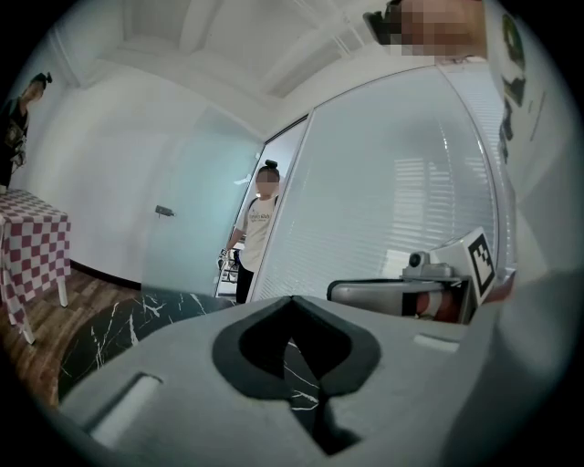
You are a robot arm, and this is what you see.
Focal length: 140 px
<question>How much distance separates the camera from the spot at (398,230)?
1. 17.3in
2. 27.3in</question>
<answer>1</answer>
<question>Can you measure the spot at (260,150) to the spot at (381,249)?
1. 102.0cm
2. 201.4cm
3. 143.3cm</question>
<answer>2</answer>
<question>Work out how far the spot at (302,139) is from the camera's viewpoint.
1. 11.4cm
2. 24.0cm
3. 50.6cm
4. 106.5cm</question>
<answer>4</answer>
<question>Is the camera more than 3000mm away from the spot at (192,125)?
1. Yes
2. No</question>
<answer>2</answer>
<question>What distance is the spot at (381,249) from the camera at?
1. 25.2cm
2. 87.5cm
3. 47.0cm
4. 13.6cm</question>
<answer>3</answer>
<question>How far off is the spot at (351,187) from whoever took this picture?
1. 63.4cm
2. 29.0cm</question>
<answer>1</answer>
